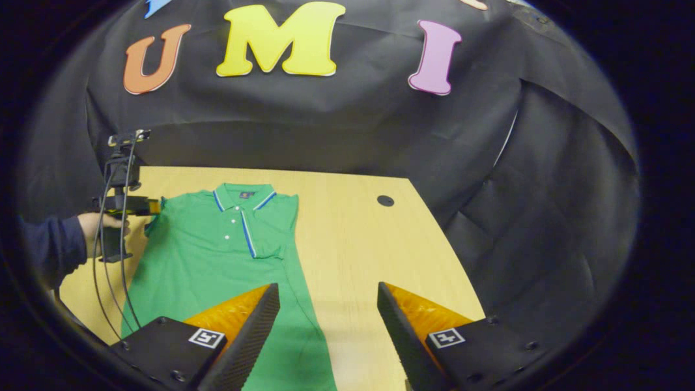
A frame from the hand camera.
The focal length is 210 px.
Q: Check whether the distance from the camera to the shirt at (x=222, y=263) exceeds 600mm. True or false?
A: false
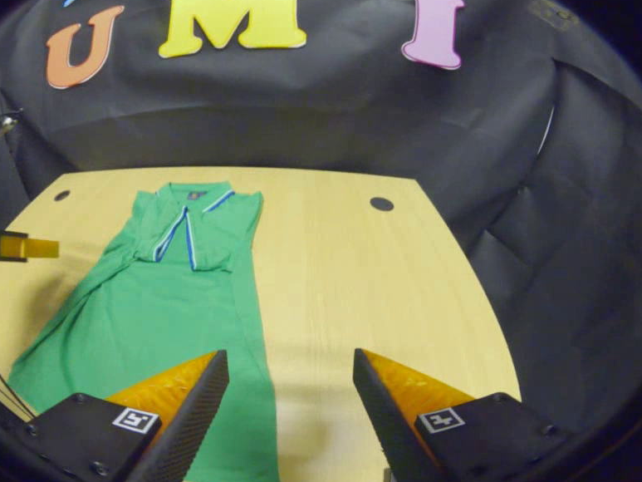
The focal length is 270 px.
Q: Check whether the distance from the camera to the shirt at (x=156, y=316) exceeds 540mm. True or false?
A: false
